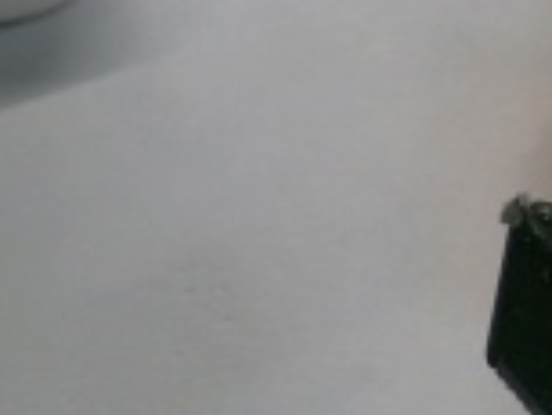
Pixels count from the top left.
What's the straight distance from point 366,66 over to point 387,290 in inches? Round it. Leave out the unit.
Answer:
3
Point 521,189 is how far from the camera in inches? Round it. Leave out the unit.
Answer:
10
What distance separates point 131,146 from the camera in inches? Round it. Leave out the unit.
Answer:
9
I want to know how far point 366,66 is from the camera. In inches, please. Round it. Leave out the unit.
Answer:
10
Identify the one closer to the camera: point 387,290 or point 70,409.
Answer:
point 70,409
